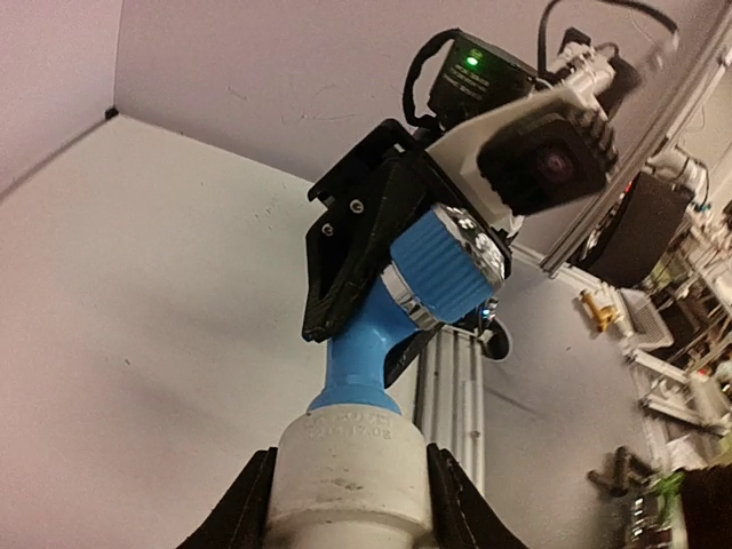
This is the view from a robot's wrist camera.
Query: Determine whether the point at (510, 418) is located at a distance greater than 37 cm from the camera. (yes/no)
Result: Yes
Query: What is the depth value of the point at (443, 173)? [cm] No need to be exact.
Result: 17 cm
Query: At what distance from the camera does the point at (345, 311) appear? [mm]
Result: 137 mm
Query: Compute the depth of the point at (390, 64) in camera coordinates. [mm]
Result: 609 mm
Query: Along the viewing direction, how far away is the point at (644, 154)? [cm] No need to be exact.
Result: 58 cm
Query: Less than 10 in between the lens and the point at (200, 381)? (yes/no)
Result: No
